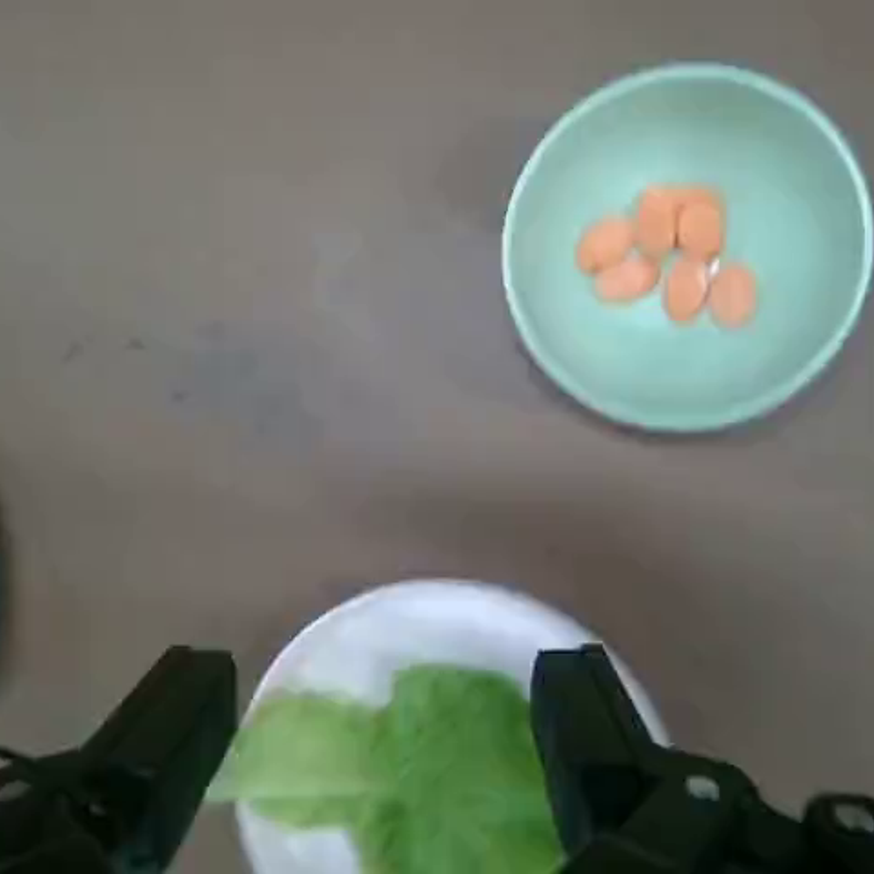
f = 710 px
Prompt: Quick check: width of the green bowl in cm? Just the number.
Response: 12.8

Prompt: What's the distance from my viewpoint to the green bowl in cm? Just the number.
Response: 26.4

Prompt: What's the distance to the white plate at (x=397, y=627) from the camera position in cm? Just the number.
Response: 30.1

